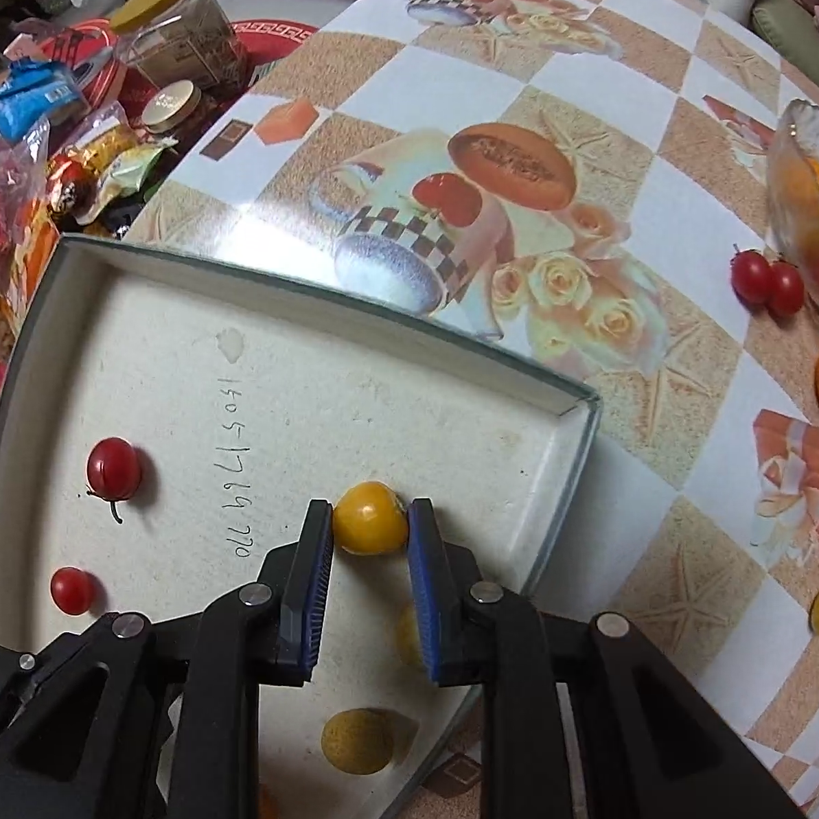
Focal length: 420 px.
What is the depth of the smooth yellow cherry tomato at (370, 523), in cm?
11.8
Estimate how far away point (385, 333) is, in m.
0.120
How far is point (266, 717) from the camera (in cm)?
12.9
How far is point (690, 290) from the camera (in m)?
0.121
